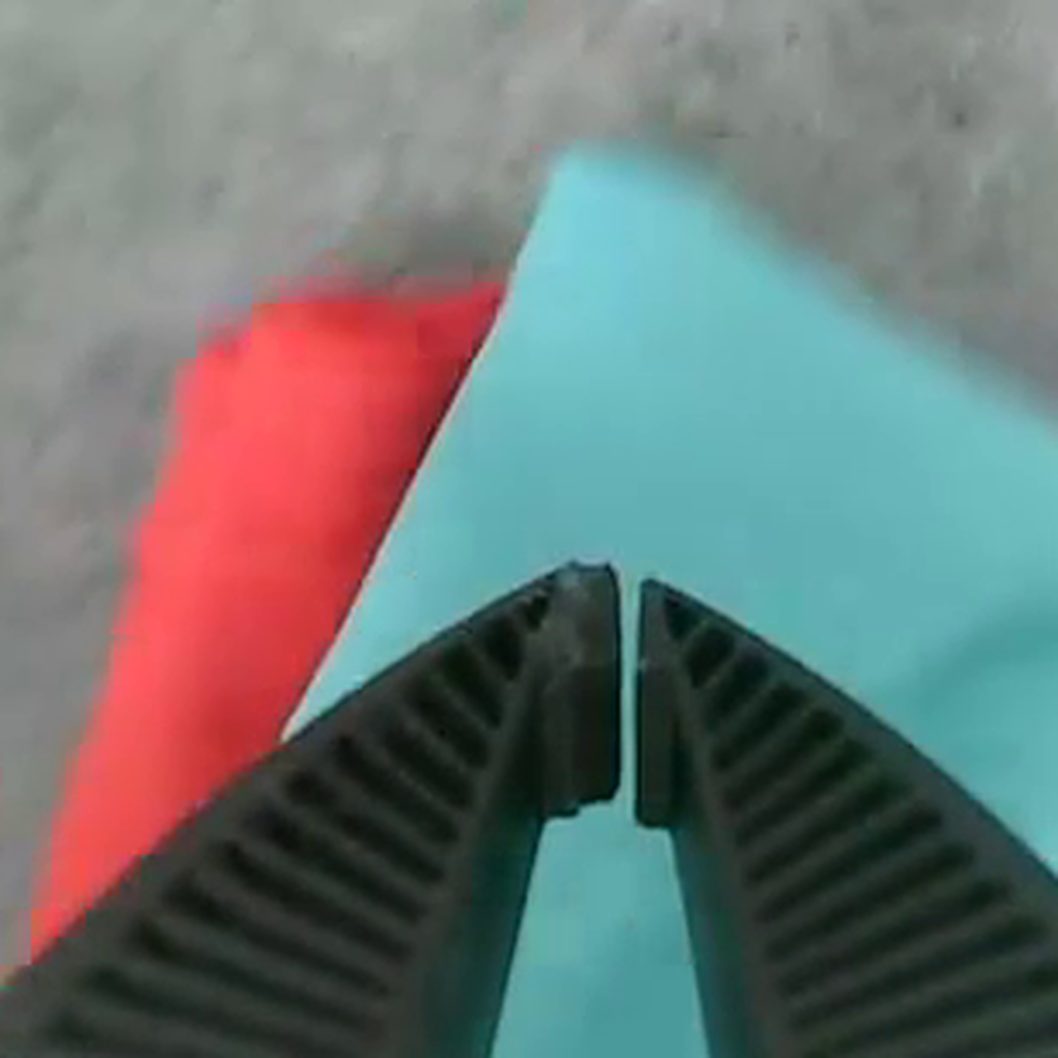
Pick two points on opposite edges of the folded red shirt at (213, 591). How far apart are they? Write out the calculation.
True size: about 2.3 cm
Edge pixels: (137, 554), (325, 647)
Apparent size = sqrt((325 - 137)^2 + (647 - 554)^2) = 210 px
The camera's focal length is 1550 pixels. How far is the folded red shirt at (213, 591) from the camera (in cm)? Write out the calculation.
Depth = focal length * true size / apparent size = 1550 * 2.3 / 210 = 17.0 cm
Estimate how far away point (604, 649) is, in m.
0.123
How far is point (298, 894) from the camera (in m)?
0.092
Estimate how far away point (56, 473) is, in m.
0.177
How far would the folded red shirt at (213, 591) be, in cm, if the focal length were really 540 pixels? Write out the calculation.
Depth = focal length * true size / apparent size = 540 * 2.3 / 210 = 5.9 cm
